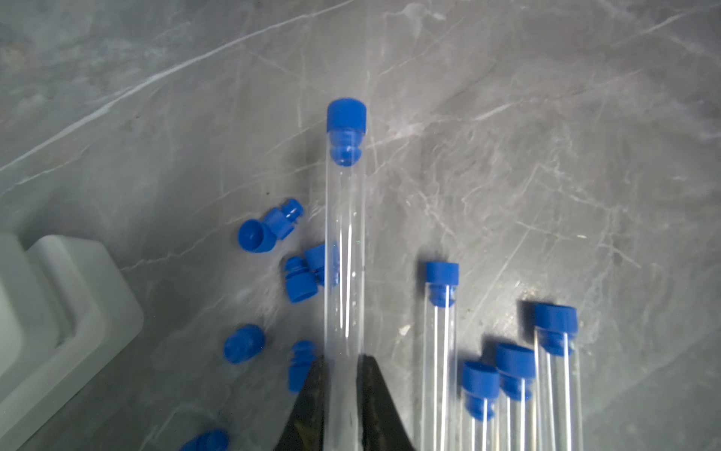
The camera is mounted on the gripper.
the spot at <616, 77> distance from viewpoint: 136 millimetres
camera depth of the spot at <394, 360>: 129 millimetres
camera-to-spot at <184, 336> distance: 143 millimetres
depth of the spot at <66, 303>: 129 millimetres
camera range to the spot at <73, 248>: 140 millimetres
